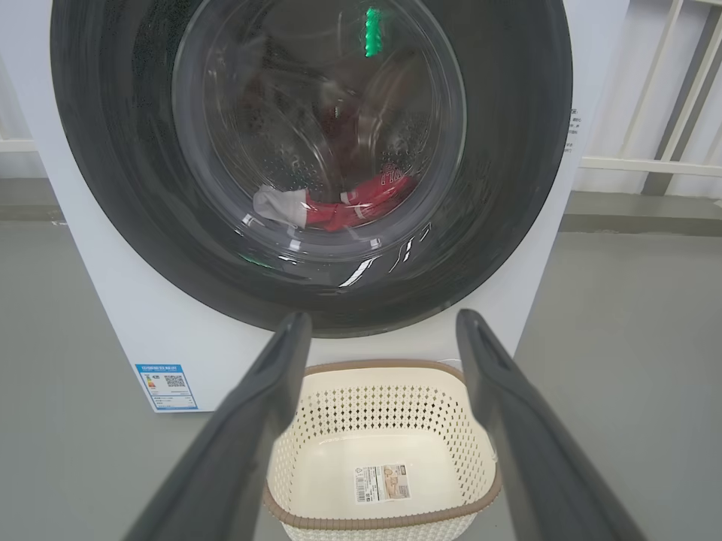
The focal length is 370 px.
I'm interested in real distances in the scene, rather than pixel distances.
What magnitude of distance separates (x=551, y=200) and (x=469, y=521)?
0.367m

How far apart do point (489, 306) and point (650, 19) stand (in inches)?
46.45

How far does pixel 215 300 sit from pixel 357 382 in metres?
0.237

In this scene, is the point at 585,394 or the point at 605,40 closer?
the point at 605,40

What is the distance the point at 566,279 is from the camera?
3.100 ft

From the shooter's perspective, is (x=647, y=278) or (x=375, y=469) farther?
(x=647, y=278)

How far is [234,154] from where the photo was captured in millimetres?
448

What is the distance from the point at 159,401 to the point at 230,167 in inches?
15.00

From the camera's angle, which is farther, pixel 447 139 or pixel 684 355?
pixel 684 355

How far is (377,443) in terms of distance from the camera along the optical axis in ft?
1.838

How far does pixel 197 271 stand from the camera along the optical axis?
41.4 cm

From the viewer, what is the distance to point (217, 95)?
15.55 inches

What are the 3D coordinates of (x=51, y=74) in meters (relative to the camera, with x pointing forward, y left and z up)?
(0.312, 0.265, 0.168)

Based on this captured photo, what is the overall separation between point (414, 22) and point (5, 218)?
1.307m

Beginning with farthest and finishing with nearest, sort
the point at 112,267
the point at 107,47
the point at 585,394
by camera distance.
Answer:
the point at 585,394 → the point at 112,267 → the point at 107,47

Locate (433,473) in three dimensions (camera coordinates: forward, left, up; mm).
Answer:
(522, -105, -292)

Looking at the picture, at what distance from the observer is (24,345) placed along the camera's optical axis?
0.729 metres

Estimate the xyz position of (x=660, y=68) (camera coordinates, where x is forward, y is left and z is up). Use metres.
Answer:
(1.073, -0.965, 0.652)

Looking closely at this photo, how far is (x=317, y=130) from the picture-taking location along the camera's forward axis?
0.447 m

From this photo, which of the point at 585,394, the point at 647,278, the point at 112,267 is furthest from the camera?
the point at 647,278

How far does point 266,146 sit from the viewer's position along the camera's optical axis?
1.494 ft

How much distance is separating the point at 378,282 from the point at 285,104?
0.237 m

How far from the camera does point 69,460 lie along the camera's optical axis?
0.542m
